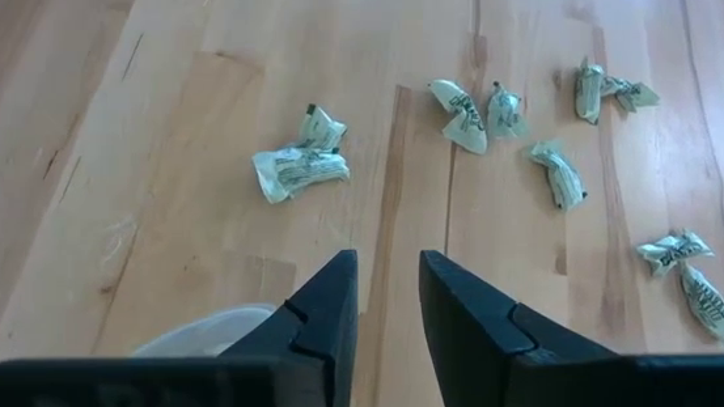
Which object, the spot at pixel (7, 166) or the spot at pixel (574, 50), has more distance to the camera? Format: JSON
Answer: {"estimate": "spot at pixel (574, 50)"}
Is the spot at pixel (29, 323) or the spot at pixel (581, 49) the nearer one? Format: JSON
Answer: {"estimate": "spot at pixel (29, 323)"}
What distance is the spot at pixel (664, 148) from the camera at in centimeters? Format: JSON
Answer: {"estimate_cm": 33.6}
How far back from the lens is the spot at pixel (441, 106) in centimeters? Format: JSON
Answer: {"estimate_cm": 29.8}
